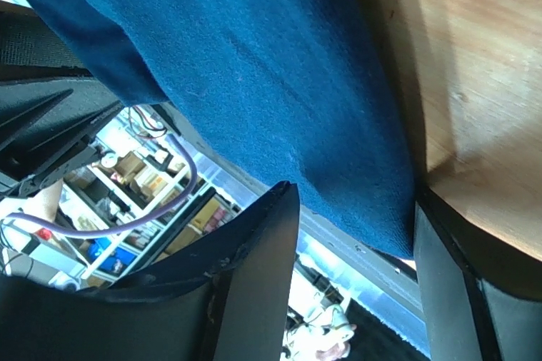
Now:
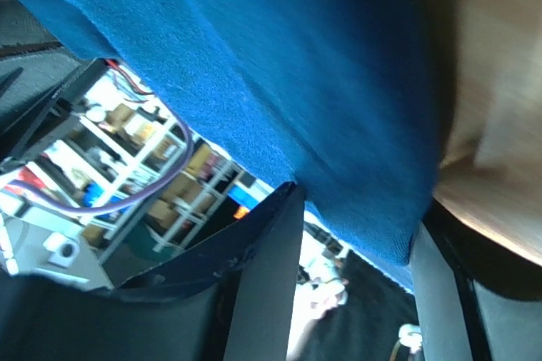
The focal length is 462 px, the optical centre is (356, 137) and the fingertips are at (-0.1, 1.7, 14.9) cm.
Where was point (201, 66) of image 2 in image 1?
[210, 65]
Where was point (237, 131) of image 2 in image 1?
[247, 141]
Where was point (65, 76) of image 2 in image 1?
[107, 105]
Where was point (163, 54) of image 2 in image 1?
[179, 56]
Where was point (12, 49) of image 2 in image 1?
[70, 71]
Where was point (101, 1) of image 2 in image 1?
[127, 0]
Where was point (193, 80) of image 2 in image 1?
[207, 85]
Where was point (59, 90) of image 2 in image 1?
[98, 118]
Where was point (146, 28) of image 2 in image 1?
[163, 27]
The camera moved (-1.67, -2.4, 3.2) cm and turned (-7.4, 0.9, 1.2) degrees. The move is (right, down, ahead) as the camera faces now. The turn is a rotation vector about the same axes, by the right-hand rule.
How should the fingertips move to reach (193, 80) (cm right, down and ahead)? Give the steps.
Match in image 1: (207, 85)
Lens distortion: small
Without the rotation = (207, 85) rotated by (7.4, -0.9, -1.2) degrees = (194, 26)
Shift in y = 26 - 80 = -54 px
Pixels from centre = 26 - 137 = -111 px
Depth = (focal length * move down - pixels from centre * move ahead) / shift = (462 * (-2.4) - (-111) * 3.2) / (-54) = (-1108.8 - (-355.2)) / (-54) = -753.6 / (-54) = 14.0 cm
Right of the camera = (x - centre x) * depth / focal length = (193 - 356) * 14.0 / 462 = -4.9 cm
Down from the camera = (y - centre y) * depth / focal length = (80 - 137) * 14.0 / 462 = -1.7 cm
From the fingertips = (right, down, depth) - fingertips = (-4.9, -1.7, 14.0) - (-0.1, 1.7, 14.9) = (-4.8, -3.4, -0.9) cm
Between the fingers? no
